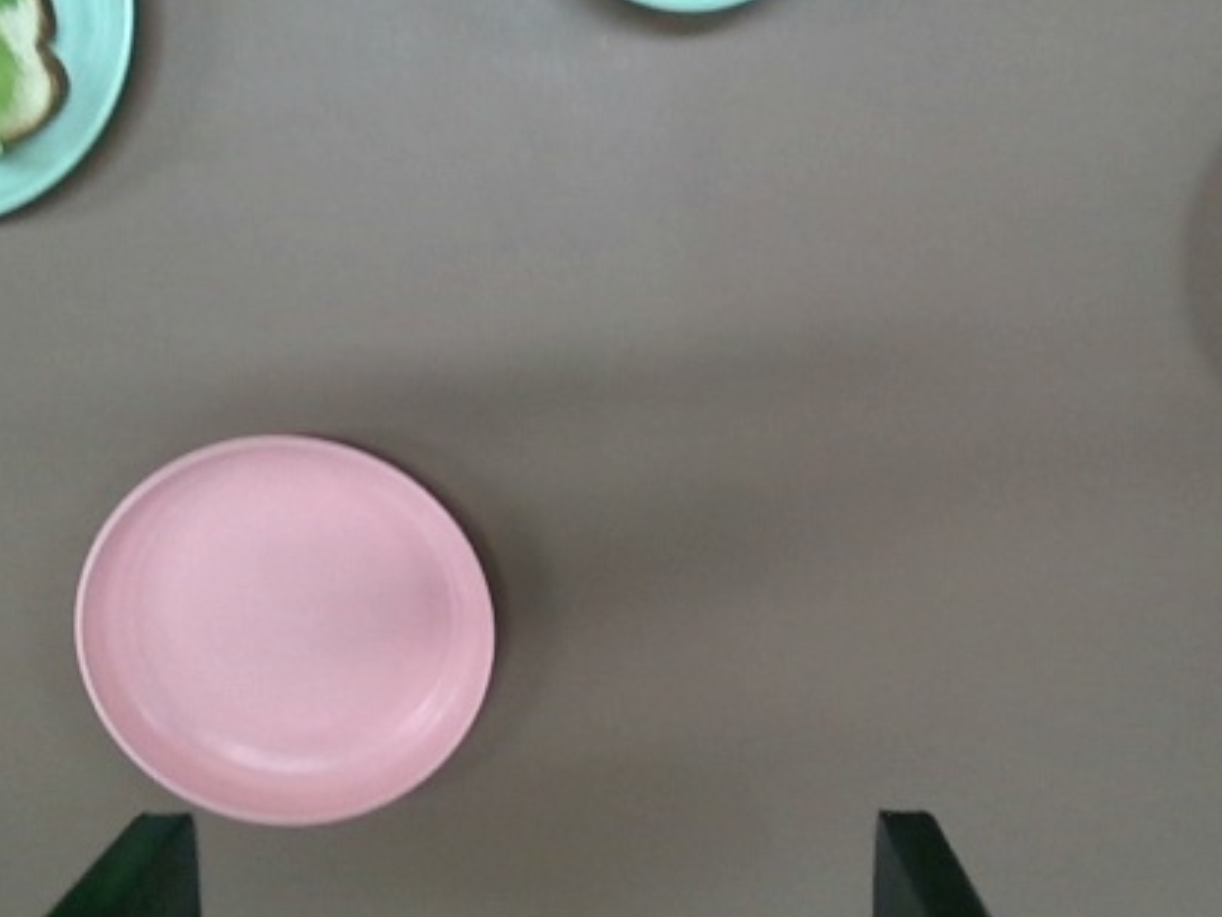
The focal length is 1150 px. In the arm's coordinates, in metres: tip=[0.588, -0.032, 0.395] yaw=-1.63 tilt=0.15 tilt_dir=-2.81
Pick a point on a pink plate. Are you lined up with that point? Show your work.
Pink plate: at (285, 604)
Where the gripper would land: (541, 343)
Offset right in the picture ≈ -0.132 m
Offset up in the picture ≈ -0.127 m
Picture right, in the arm's axes = (cos(yaw), sin(yaw)) = (cos(-1.63), sin(-1.63)) = (-0.059, -0.998)
Picture up, in the arm's axes = (-sin(yaw), cos(yaw)) = (0.998, -0.059)
Move = offset right · picture right + offset up · picture up = -0.132 · (-0.059, -0.998) + (-0.127) · (0.998, -0.059) = (-0.119, 0.139) m
Target = tip + move = (0.588, -0.032) + (-0.119, 0.139) = (0.469, 0.107) m
Distance to move = √((-0.119)² + 0.139²) = 0.183 m
Lined up (within 0.02 m)? 0.183 ≥ 0.02, so no
